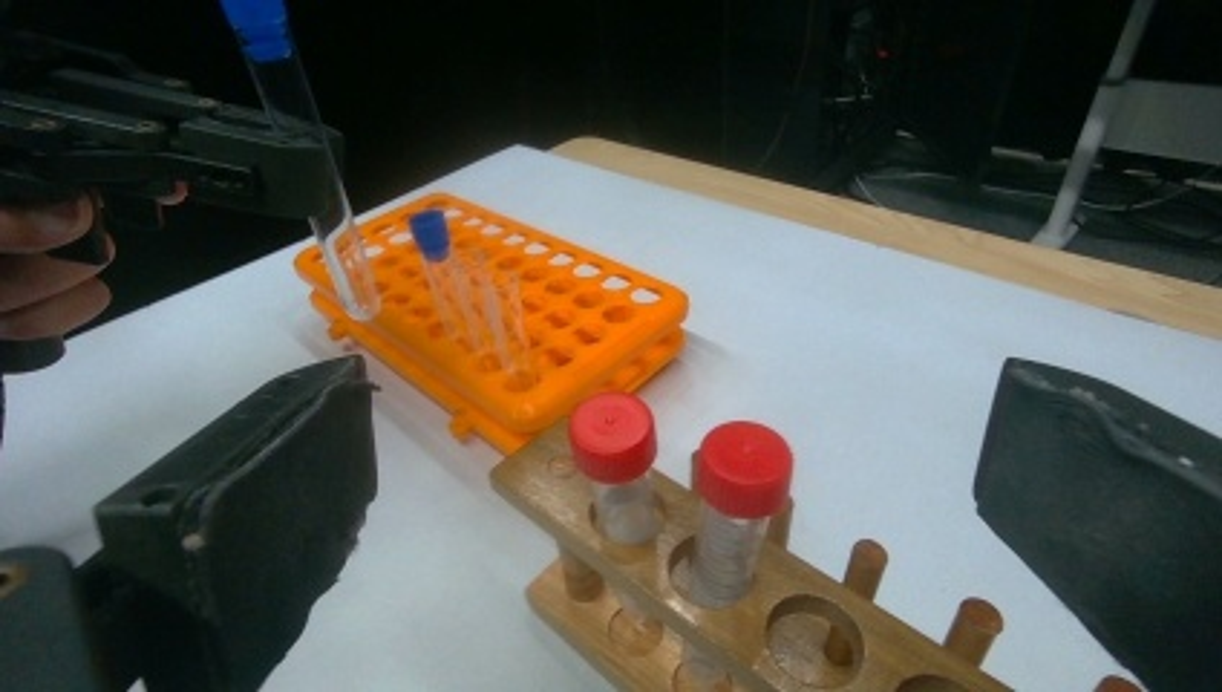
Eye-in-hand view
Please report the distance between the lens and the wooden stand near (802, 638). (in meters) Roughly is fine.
0.16 m
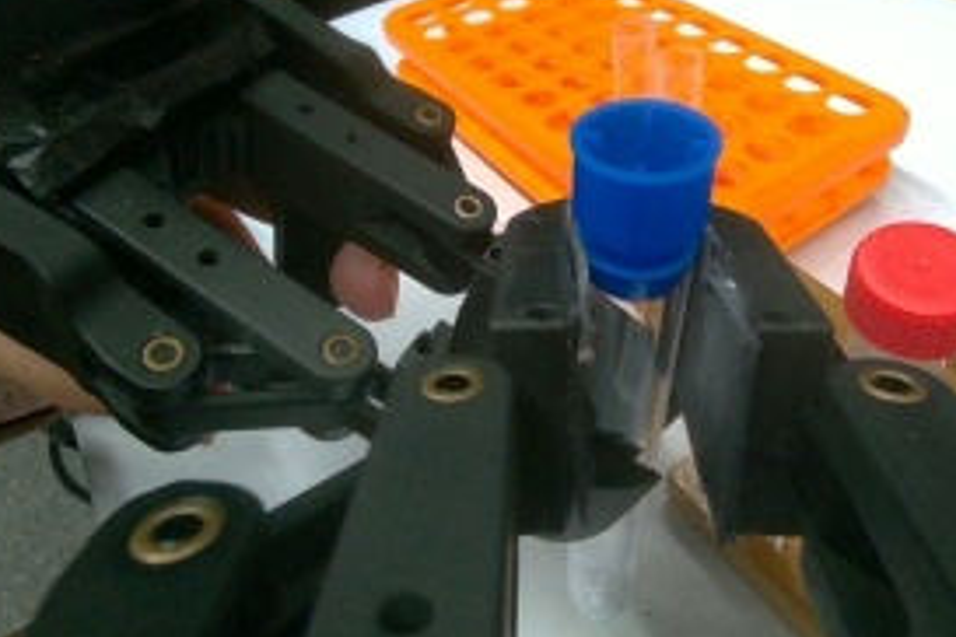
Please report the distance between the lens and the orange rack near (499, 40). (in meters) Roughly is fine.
0.37 m
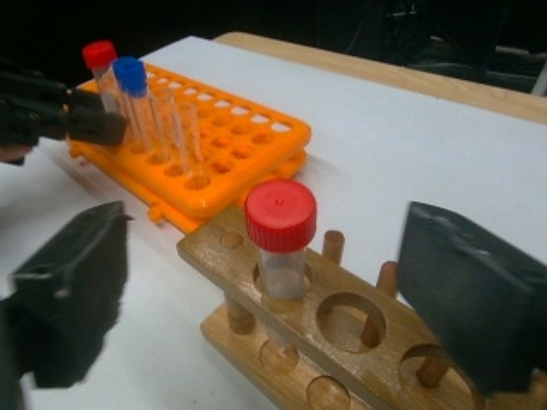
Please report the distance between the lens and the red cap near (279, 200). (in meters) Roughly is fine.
0.11 m
